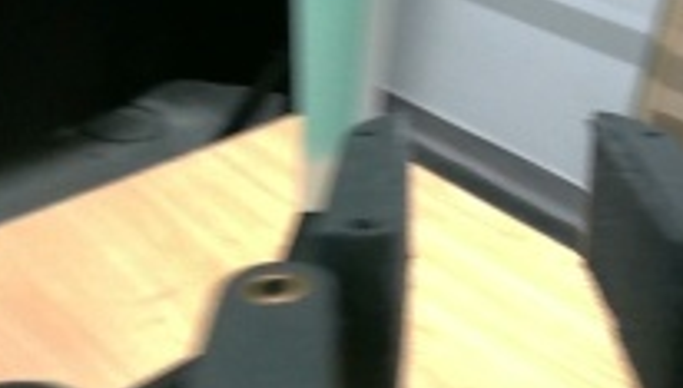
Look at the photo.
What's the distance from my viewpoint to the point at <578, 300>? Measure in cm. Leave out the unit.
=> 56.6
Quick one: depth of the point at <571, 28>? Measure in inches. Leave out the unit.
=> 60.7
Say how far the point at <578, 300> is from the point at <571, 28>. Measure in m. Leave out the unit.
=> 1.126
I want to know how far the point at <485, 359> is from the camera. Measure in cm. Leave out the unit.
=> 51.1
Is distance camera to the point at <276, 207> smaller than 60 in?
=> Yes
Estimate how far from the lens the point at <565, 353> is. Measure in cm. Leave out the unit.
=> 51.8
